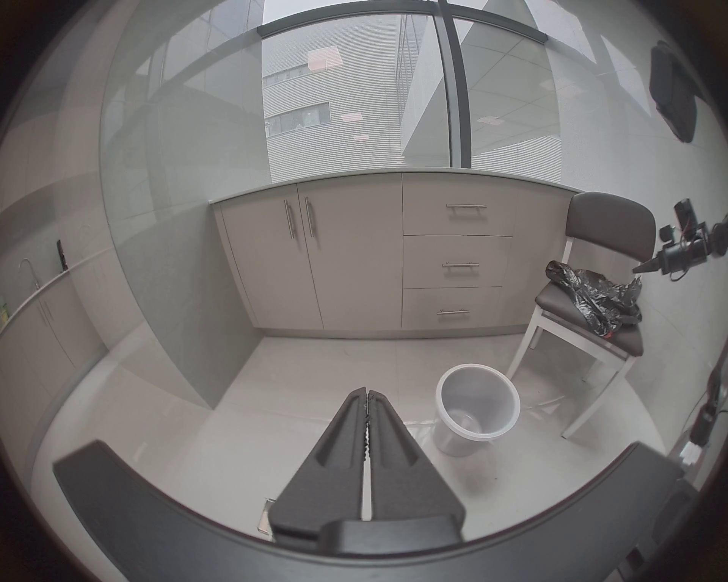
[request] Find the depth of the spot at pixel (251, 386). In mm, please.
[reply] 772
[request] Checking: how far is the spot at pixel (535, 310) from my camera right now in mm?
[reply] 488
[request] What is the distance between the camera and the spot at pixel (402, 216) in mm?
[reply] 665
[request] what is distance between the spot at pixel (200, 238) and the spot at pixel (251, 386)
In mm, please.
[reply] 682
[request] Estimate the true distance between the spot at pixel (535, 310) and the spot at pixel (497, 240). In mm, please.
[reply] 311
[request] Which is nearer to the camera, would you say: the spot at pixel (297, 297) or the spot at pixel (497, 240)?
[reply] spot at pixel (497, 240)
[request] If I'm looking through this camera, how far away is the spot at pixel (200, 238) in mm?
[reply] 629
